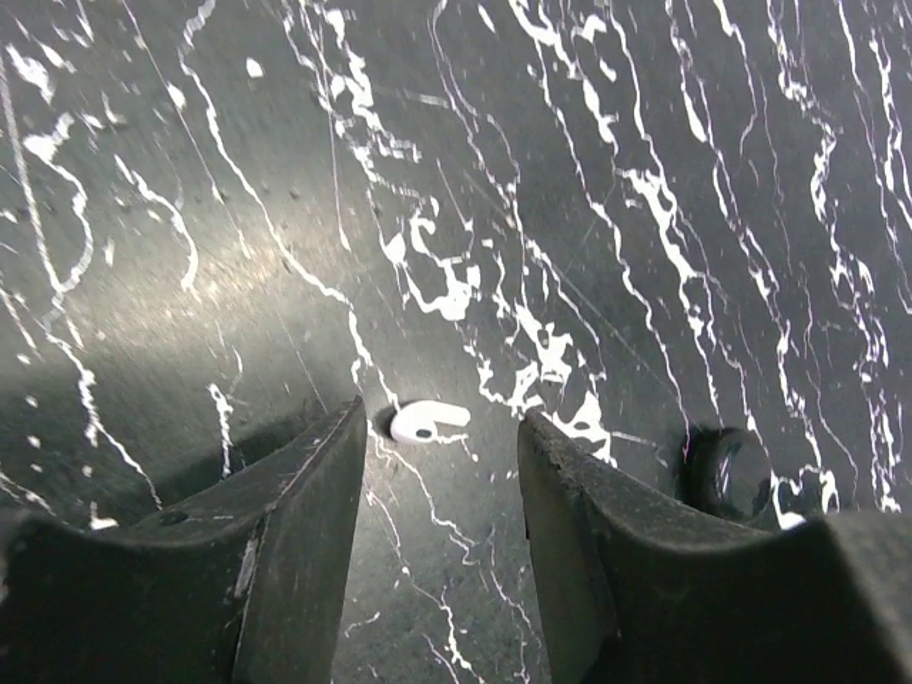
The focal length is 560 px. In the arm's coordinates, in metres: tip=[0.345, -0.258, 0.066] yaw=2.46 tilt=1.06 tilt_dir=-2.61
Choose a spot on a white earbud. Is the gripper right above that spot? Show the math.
White earbud: pixel (413, 426)
Going straight down, the gripper lands at: (363, 410)
Offset right in the image ≈ 0.018 m
Offset up in the image ≈ -0.006 m
Image right, in the arm's axes = (cos(yaw), sin(yaw)) = (cos(2.46), sin(2.46)) = (-0.777, 0.630)
Image up, in the arm's axes = (-sin(yaw), cos(yaw)) = (-0.630, -0.777)
Move = offset right × image right + offset up × image up = 0.018 × (-0.777, 0.630) + (-0.006) × (-0.630, -0.777) = (-0.010, 0.016) m
Target = tip + move = (0.345, -0.258) + (-0.010, 0.016) = (0.335, -0.242) m
Distance to move = √((-0.010)² + 0.016²) = 0.019 m
Lined up (within 0.02 m)? 0.019 < 0.02, so yes
